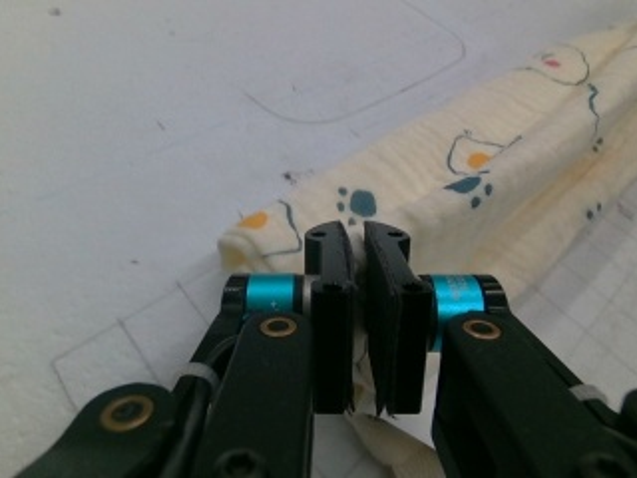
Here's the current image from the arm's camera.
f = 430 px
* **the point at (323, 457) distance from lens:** 11 centimetres
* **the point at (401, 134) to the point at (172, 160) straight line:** 9 centimetres
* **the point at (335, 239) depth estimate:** 10 centimetres
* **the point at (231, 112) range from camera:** 19 centimetres
